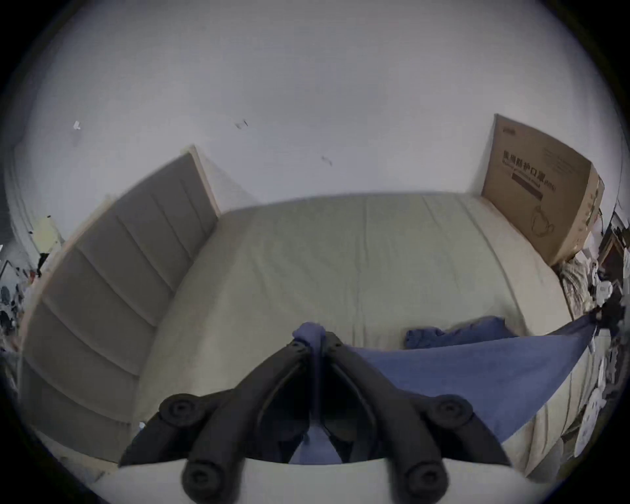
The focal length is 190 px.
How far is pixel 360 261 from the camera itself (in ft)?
1.695

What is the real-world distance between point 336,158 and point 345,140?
90mm

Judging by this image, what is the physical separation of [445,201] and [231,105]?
103.3 centimetres

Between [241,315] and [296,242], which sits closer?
[241,315]

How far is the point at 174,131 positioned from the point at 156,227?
0.529 metres

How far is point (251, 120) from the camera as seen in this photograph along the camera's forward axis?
61.1 centimetres

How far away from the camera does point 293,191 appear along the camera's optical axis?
0.843 meters

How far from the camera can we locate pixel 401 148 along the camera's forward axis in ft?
2.241

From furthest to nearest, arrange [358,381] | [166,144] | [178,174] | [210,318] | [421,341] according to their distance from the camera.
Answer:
[166,144] → [178,174] → [210,318] → [421,341] → [358,381]

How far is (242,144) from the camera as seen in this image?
68.2cm

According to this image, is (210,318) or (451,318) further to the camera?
(210,318)

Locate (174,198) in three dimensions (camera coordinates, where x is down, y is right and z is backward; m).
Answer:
(-0.202, -0.523, -0.547)

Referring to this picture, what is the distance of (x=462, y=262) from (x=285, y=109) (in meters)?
0.834

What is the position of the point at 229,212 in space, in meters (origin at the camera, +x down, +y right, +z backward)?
(-0.209, -0.443, -0.880)

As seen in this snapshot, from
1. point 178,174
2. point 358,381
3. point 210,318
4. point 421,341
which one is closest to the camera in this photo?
point 358,381

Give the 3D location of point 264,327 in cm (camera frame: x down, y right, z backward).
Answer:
(17.4, -11.9, -40.3)

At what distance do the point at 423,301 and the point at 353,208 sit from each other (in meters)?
0.463

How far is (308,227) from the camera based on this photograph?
0.671m

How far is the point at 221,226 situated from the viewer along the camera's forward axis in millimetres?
784

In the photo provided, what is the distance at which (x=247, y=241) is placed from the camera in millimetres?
662

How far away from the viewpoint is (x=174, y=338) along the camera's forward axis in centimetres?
38.7

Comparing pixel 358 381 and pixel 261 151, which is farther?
pixel 261 151

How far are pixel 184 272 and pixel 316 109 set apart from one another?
803 millimetres
